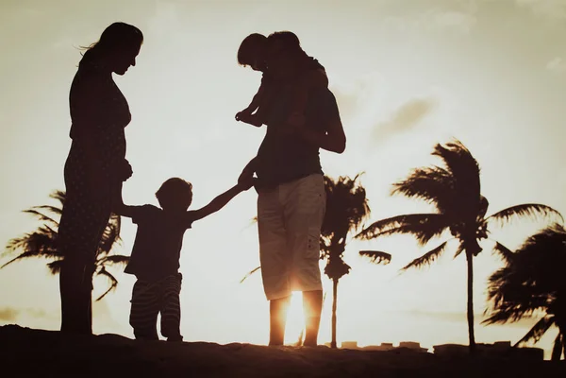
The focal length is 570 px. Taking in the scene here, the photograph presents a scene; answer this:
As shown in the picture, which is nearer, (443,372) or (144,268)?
(443,372)

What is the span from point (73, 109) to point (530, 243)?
966 inches

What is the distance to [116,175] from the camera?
14.0 ft

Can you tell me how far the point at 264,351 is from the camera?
329cm

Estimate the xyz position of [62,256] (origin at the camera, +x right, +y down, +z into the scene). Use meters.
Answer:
(-1.53, 0.47, 3.97)

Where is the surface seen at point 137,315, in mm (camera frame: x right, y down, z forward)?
(-1224, 1058, 4797)

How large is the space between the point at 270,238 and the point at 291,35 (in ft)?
5.36

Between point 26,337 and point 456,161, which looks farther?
point 456,161

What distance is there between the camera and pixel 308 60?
4598 millimetres

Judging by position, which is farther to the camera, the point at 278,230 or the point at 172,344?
the point at 278,230

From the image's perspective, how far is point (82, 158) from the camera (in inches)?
161

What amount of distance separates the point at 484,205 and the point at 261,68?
2106cm

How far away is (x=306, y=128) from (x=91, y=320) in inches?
80.8

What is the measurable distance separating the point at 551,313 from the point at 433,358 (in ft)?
85.5

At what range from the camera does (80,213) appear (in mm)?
4020

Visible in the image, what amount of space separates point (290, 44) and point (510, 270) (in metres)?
24.6

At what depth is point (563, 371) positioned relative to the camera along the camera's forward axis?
3.33 meters

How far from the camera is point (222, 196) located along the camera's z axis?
5.17 m

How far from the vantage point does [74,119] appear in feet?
13.9

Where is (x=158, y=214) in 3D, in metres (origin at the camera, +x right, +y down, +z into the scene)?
(-1.08, 0.23, 4.98)

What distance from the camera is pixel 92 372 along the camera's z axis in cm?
271

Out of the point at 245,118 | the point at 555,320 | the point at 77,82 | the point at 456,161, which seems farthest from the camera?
the point at 555,320

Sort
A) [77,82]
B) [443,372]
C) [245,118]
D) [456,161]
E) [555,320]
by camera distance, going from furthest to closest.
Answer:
[555,320]
[456,161]
[245,118]
[77,82]
[443,372]
